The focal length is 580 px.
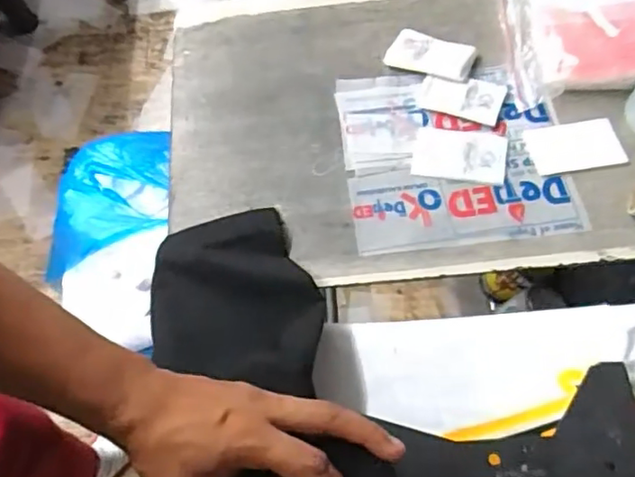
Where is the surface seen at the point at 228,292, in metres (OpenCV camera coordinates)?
(-0.085, 0.051, 0.546)

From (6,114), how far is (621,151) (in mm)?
1621

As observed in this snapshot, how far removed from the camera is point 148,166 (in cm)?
109.8

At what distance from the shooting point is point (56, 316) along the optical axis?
0.361 m

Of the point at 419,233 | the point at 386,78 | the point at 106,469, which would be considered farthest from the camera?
the point at 106,469

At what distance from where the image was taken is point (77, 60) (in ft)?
6.025

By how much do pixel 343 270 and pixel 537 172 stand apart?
23.4cm

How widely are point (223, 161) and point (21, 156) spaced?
4.066 ft

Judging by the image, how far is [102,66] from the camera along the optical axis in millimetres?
1818

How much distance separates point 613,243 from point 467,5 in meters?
0.347

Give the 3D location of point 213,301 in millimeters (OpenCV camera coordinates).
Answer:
(-99, 60, 544)

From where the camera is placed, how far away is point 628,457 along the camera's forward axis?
459 millimetres

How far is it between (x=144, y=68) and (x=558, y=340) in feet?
5.306

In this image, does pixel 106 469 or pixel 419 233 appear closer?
pixel 419 233

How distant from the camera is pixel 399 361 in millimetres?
525

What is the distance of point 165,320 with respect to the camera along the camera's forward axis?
541 mm

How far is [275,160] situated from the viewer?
64.1cm

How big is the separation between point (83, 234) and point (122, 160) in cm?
17.4

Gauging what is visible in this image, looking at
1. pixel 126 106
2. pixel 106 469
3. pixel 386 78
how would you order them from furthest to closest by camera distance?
pixel 126 106 → pixel 106 469 → pixel 386 78

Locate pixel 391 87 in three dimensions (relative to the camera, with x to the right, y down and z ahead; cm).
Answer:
(8.5, -17.5, 67.9)

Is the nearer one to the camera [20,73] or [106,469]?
[106,469]

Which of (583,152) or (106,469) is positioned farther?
(106,469)

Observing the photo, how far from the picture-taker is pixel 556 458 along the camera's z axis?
18.49 inches
